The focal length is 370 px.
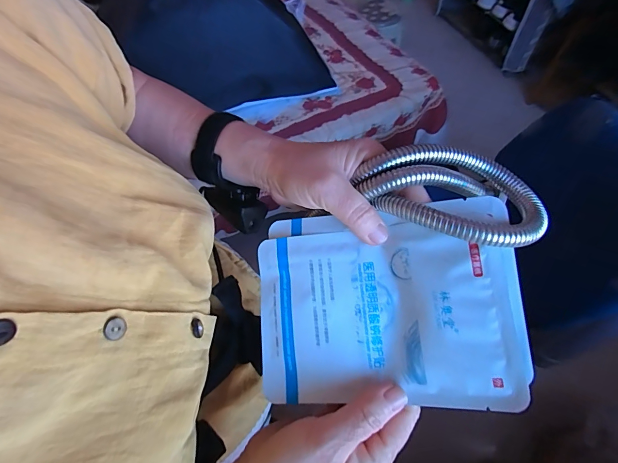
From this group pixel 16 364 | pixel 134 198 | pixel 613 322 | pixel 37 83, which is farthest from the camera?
pixel 613 322

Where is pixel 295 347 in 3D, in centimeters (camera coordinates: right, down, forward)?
(-1.0, 8.4, 26.5)

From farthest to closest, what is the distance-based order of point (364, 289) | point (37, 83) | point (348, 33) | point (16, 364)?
point (348, 33), point (364, 289), point (37, 83), point (16, 364)

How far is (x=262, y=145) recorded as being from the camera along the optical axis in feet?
0.933

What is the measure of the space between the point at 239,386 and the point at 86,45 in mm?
290

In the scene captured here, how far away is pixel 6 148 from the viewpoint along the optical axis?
166 millimetres

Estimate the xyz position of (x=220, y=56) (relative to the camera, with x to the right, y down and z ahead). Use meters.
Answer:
(-0.274, -0.536, 1.108)

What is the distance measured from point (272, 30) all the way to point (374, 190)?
1.045m

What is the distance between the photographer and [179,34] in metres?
1.054

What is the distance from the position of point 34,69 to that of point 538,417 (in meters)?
1.413

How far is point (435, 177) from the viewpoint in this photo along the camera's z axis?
25.3 cm

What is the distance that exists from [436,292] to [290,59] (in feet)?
3.547

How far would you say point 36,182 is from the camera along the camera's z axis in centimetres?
17.5

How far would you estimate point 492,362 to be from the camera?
0.732ft

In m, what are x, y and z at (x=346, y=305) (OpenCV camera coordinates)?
(0.026, 0.053, 0.261)

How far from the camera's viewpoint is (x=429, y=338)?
23.9cm

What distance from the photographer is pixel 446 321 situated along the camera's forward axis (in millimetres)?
235

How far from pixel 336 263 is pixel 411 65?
132.3 centimetres

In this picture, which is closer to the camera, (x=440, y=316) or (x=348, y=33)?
(x=440, y=316)

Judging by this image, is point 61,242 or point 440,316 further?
point 440,316

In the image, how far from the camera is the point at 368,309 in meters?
0.258

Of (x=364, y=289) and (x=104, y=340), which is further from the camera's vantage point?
(x=364, y=289)

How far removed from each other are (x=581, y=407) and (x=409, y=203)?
129.2 centimetres
